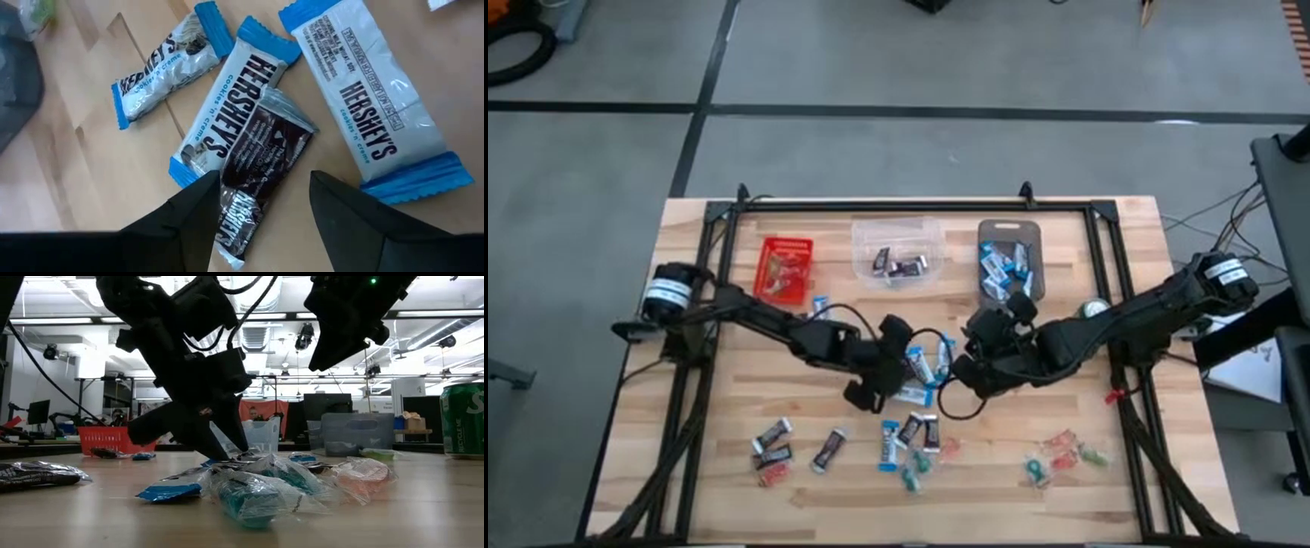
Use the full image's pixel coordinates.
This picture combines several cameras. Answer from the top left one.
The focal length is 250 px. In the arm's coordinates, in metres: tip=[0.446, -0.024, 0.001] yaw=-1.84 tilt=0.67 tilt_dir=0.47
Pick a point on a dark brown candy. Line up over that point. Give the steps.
Dark brown candy: pixel (261, 154)
Going straight down, the gripper lands at: (266, 180)
Gap right in the picture ≈ -0.002 m
Gap up in the picture ≈ 0.012 m
Picture right, in the arm's axes = (cos(yaw), sin(yaw)) = (cos(-1.84), sin(-1.84)) = (-0.266, -0.964)
Picture up, in the arm's axes = (-sin(yaw), cos(yaw)) = (0.964, -0.266)
Move = gap right · picture right + gap up · picture up = -0.002 · (-0.266, -0.964) + 0.012 · (0.964, -0.266) = (0.012, -0.001) m
Target = tip + move = (0.446, -0.024) + (0.012, -0.001) = (0.458, -0.025) m
Distance to move = √(0.012² + (-0.001)²) = 0.012 m
Lined up before moving (within 0.02 m)? 0.012 < 0.02, so yes
